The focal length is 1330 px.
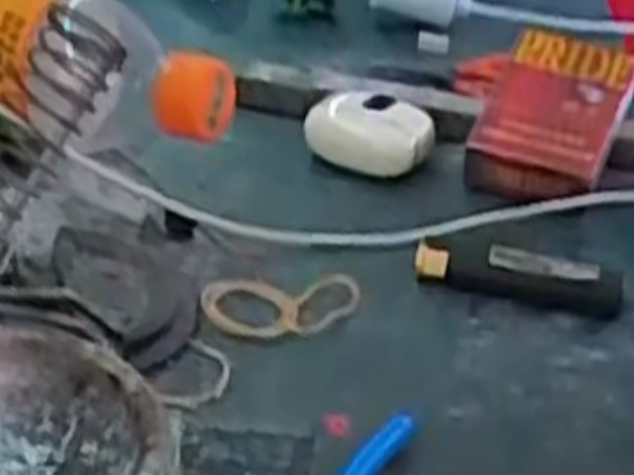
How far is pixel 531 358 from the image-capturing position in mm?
486

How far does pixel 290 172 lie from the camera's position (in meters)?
0.579

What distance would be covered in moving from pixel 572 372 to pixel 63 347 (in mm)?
187

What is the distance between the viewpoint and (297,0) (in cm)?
75.5

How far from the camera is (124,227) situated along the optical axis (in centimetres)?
53.2

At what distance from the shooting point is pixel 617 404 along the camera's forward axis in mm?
462

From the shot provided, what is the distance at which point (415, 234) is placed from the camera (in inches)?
21.28

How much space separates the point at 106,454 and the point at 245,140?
26.2 cm

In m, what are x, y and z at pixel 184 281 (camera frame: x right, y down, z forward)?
(-0.050, 0.017, 0.506)

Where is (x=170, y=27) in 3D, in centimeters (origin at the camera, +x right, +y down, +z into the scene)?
(-8.7, -12.4, 81.1)

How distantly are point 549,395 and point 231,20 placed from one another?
0.381m

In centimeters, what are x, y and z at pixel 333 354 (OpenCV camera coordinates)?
(0.6, 4.2, 47.1)

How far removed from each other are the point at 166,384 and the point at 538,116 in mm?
220

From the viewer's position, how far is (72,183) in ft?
1.761

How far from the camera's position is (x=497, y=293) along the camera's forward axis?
512 mm

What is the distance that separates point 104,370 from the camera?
0.397 m

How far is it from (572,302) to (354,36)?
0.892ft
